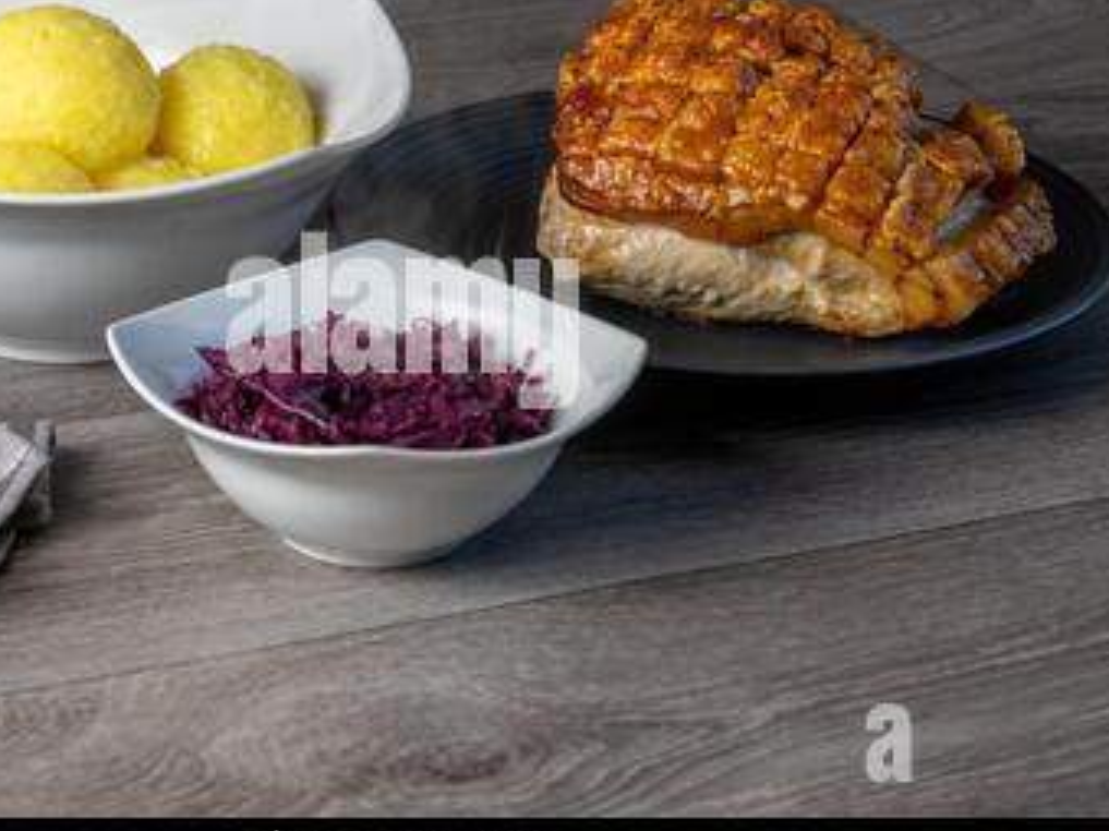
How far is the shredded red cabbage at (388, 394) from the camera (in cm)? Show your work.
Edge pixels: (178, 406), (552, 408)
Real span ≈ 11.3 cm
Span in the image = √((552 − 178)² + (408 − 406)²) = 374 px
Focal length ≈ 3550 px
Distance from the camera = focal length × real span / span in the image = 3550 × 11.3 / 374 = 107.3 cm
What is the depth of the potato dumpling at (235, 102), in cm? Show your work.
Edge pixels: (158, 116), (316, 115)
Real span ≈ 5.3 cm
Span in the image = √((316 − 158)² + (116 − 115)²) = 158 px
Distance from the camera = focal length × real span / span in the image = 3550 × 5.3 / 158 = 119.1 cm
